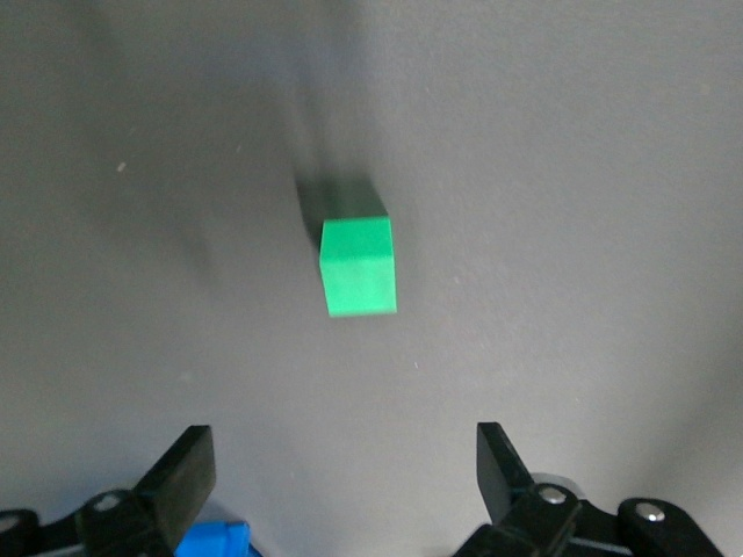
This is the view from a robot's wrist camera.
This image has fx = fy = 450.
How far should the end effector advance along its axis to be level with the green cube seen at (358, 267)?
56 mm
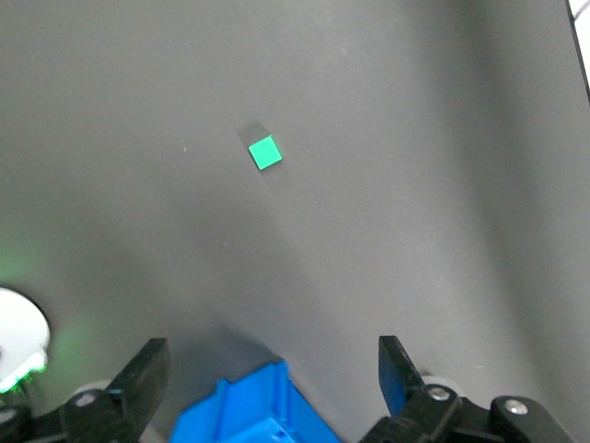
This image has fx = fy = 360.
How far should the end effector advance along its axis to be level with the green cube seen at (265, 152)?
352 mm
